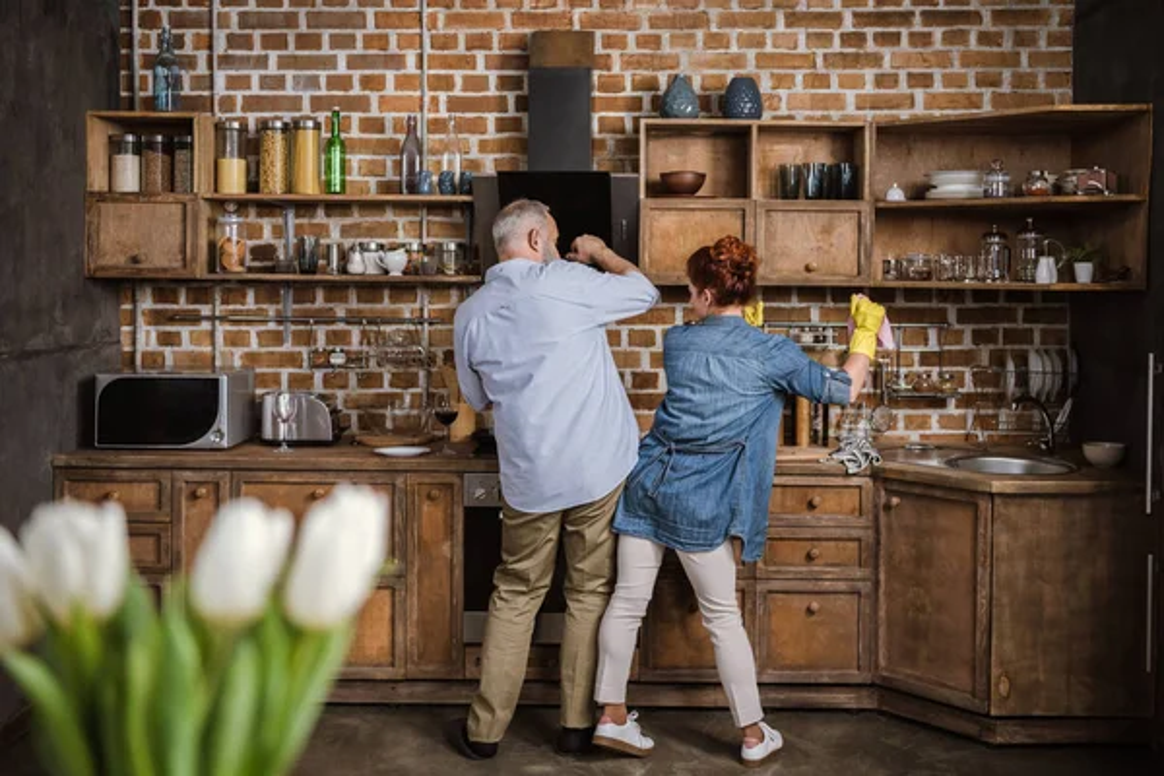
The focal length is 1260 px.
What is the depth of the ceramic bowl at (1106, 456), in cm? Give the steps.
Edge pixels: (1081, 450), (1125, 450)
Real size ≈ 15.1 cm
Apparent size = 1125 − 1081 = 44 px
Depth = focal length × real size / apparent size = 1260 × 15.1 / 44 = 432.4 cm
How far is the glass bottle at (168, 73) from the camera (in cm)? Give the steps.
Edge pixels: (167, 25), (167, 112)
Real size ≈ 33.2 cm
Apparent size = 112 − 25 = 87 px
Depth = focal length × real size / apparent size = 1260 × 33.2 / 87 = 480.8 cm
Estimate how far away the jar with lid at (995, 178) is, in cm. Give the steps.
Edge pixels: (996, 158), (996, 198)
Real size ≈ 14.5 cm
Apparent size = 198 − 158 = 40 px
Depth = focal length × real size / apparent size = 1260 × 14.5 / 40 = 456.8 cm
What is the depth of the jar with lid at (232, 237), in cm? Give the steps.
Edge pixels: (230, 202), (231, 272)
Real size ≈ 27.3 cm
Apparent size = √((231 − 230)² + (272 − 202)²) = 70 px
Depth = focal length × real size / apparent size = 1260 × 27.3 / 70 = 491.4 cm
